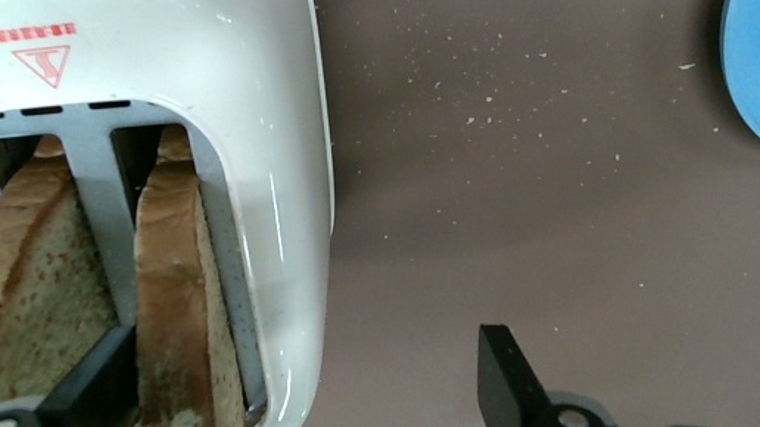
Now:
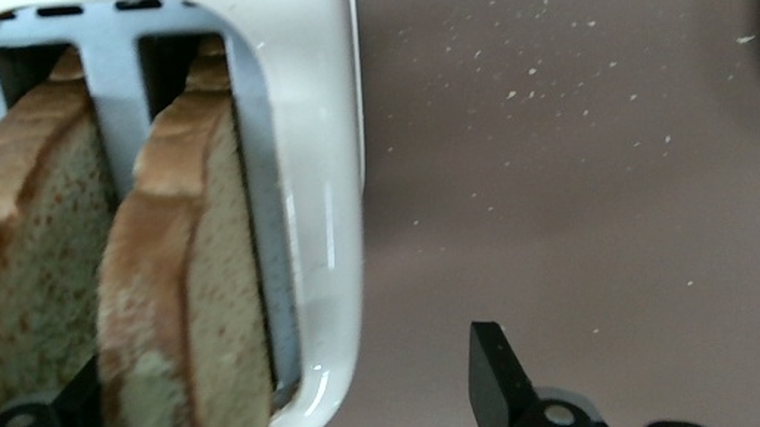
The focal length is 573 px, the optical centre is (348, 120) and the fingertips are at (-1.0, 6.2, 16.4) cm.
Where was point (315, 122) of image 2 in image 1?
[270, 198]
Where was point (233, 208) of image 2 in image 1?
[210, 271]
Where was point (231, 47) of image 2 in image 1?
[193, 137]
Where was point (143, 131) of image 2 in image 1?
[122, 205]
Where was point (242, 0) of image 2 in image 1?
[198, 102]
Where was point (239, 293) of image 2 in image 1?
[222, 342]
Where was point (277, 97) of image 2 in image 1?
[234, 178]
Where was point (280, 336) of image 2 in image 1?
[248, 368]
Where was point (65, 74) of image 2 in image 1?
[47, 151]
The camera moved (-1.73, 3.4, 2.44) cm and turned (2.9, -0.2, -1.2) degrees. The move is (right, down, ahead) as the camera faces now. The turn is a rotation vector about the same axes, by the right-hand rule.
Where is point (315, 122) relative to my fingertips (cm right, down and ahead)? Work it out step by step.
Match in image 1: (270, 198)
Lens distortion: small
With the camera's turn undone = (270, 198) rotated by (-2.9, 0.2, 1.2) degrees = (269, 226)
Disparity in y = 226 - 122 = 104 px
Pixels from centre = 226 - 120 = 106 px
Depth = (focal length * move down - pixels from centre * move ahead) / disparity = (573 * 3.4 - 106 * 2.44) / 104 = (1948.2 - 258.64) / 104 = 1689.56 / 104 = 16.2 cm
Right of the camera = (x - centre x) * depth / focal length = (315 - 348) * 16.2 / 573 = -0.9 cm
Down from the camera = (y - centre y) * depth / focal length = (122 - 120) * 16.2 / 573 = 0.1 cm
Offset = (right, down, depth) - fingertips = (-0.9, 0.1, 16.2) - (-1.0, 6.2, 16.4) = (0.1, -6.1, -0.2) cm
Between the fingers? no
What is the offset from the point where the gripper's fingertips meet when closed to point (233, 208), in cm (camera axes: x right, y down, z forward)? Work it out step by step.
Match in image 1: (210, 271)
Lens distortion: small
With the camera's turn undone = (210, 271) rotated by (-2.9, 0.2, 1.2) degrees = (207, 299)
Disparity in y = 299 - 208 = 91 px
Pixels from centre = 299 - 120 = 179 px
Depth = (focal length * move down - pixels from centre * move ahead) / disparity = (573 * 3.4 - 179 * 2.44) / 91 = (1948.2 - 436.76) / 91 = 1511.44 / 91 = 16.6 cm
Right of the camera = (x - centre x) * depth / focal length = (233 - 348) * 16.6 / 573 = -3.3 cm
Down from the camera = (y - centre y) * depth / focal length = (208 - 120) * 16.6 / 573 = 2.5 cm
Offset = (right, down, depth) - fingertips = (-3.3, 2.5, 16.6) - (-1.0, 6.2, 16.4) = (-2.3, -3.7, 0.2) cm
Between the fingers? no
